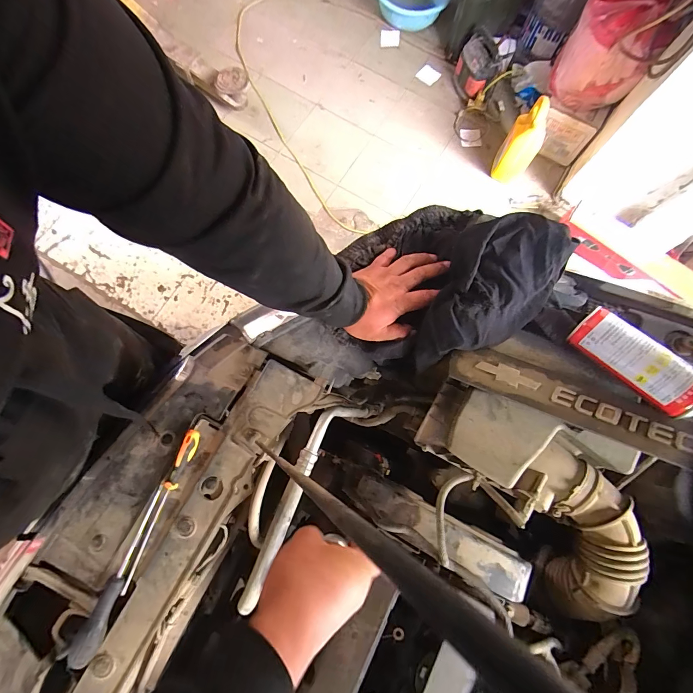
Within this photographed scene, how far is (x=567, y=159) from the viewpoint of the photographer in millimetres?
1486

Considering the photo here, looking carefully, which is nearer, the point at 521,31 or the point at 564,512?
the point at 564,512

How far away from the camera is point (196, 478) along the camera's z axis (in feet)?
1.671

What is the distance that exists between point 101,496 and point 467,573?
0.521m

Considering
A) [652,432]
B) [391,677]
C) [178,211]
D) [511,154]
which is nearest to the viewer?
[178,211]

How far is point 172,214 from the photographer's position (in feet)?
0.834

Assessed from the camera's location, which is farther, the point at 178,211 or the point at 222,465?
the point at 222,465

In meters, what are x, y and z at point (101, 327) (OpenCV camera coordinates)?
(-0.383, -0.030, 0.547)

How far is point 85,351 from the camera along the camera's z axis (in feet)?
1.511

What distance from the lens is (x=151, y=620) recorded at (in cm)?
46.5

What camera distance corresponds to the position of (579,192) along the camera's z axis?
4.614ft

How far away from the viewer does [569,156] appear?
4.812ft

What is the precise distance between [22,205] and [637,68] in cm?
174.9

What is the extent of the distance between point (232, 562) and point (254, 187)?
29.99 inches

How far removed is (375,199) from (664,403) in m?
1.245

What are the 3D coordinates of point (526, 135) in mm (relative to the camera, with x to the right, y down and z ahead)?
(673, -789, 1306)

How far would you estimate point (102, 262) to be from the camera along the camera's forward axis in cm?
137.5

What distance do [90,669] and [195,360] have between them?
0.422 m

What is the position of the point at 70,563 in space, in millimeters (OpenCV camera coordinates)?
(-380, 299, 481)

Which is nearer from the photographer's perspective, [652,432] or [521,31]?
[652,432]

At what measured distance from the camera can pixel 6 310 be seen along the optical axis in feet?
0.617

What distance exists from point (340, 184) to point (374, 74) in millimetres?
606

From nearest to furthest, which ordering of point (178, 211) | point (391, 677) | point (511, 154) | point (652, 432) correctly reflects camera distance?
point (178, 211) < point (652, 432) < point (391, 677) < point (511, 154)
